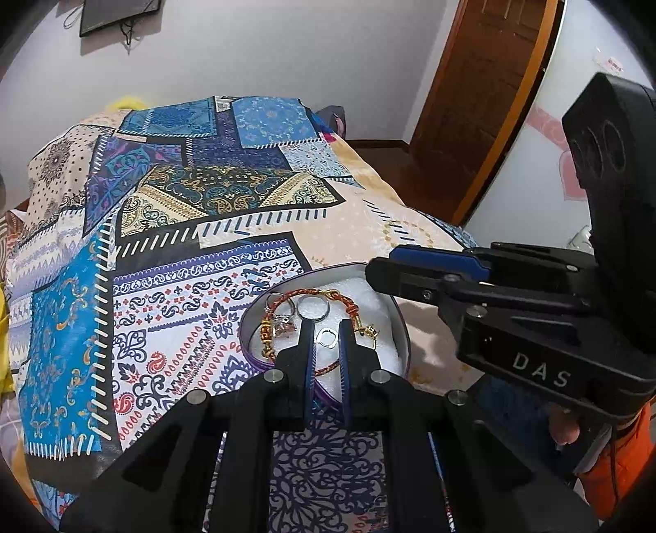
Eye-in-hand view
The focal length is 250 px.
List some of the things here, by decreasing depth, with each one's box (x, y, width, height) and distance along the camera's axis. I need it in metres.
1. red braided bracelet: [260, 289, 118, 87], 0.161 m
2. white cotton pad: [249, 277, 154, 125], 0.158 m

